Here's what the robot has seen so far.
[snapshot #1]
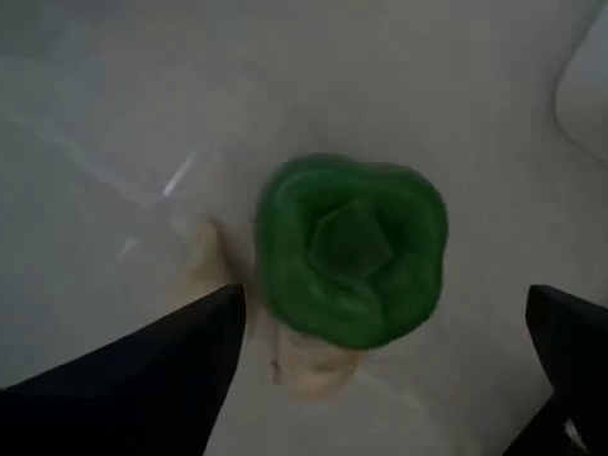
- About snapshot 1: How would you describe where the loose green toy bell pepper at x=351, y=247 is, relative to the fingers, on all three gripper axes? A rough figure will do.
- Left 1 centimetre, up 0 centimetres and forward 3 centimetres
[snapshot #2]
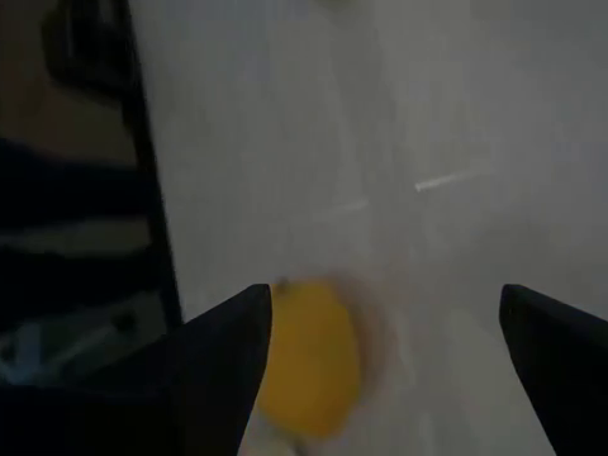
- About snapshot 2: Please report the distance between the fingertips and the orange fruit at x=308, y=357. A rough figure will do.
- 8 centimetres
